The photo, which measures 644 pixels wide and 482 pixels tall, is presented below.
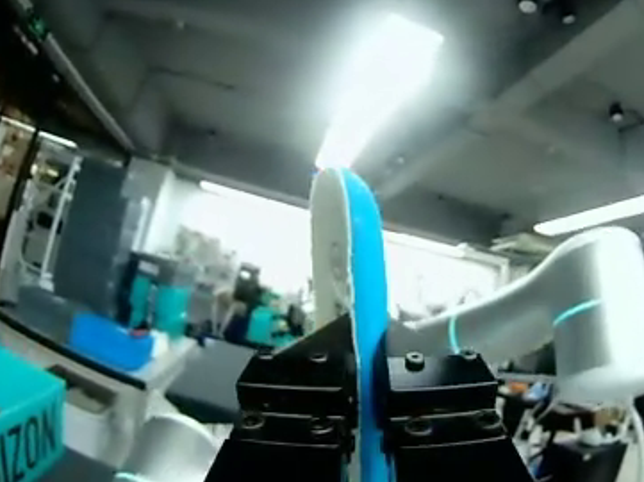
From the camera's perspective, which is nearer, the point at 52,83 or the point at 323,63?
the point at 323,63

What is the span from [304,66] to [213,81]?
36.48 inches

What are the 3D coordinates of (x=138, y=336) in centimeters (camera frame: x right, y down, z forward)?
(-79.2, 43.0, 145.7)

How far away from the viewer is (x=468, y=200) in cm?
401.2

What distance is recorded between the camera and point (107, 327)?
135.8cm

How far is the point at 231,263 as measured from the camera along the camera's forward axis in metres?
4.235

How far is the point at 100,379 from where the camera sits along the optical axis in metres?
1.207

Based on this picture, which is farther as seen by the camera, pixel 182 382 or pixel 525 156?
pixel 525 156

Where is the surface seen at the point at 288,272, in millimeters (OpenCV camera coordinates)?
(-387, 360, 4304)

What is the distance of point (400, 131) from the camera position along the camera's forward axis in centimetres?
302.9

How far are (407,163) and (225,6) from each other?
2.036 meters

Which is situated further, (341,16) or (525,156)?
(525,156)

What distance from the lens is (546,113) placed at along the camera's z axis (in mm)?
2200

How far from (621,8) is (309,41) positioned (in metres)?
1.819

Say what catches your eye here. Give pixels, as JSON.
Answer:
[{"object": "insole", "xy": [359, 265]}]

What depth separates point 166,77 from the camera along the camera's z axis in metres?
3.004

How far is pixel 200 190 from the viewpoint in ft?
14.595

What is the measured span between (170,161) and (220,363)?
313.0cm
